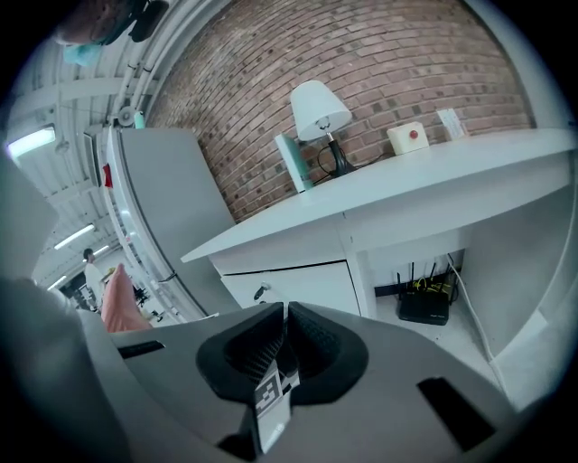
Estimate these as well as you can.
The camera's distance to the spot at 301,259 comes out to 191 mm.
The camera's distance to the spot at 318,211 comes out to 93 mm.
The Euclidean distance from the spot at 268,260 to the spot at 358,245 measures 138 mm.
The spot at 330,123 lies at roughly 399 mm from the camera.
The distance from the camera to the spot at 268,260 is 219 mm.
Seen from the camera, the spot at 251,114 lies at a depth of 580 mm.
